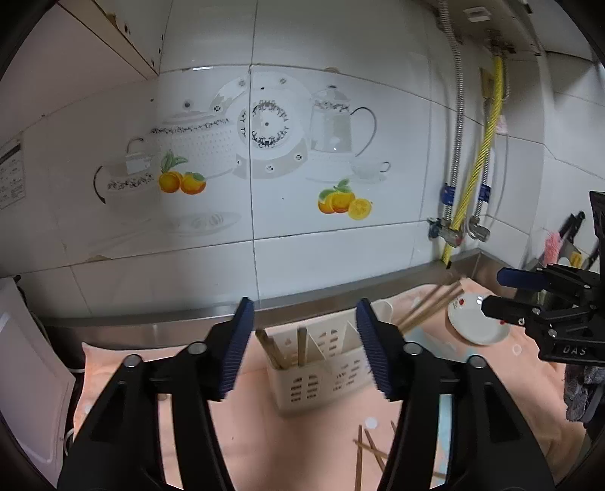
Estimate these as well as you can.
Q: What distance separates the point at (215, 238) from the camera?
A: 31.2 cm, roughly.
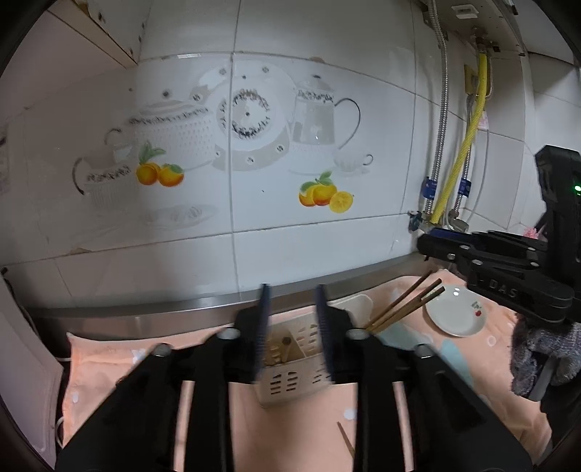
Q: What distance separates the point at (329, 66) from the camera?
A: 25.0 cm, roughly.
